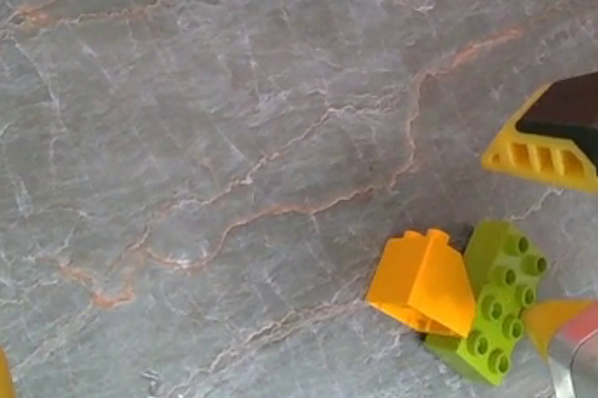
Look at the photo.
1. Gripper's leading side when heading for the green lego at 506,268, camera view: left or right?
right
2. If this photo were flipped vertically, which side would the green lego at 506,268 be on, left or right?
right
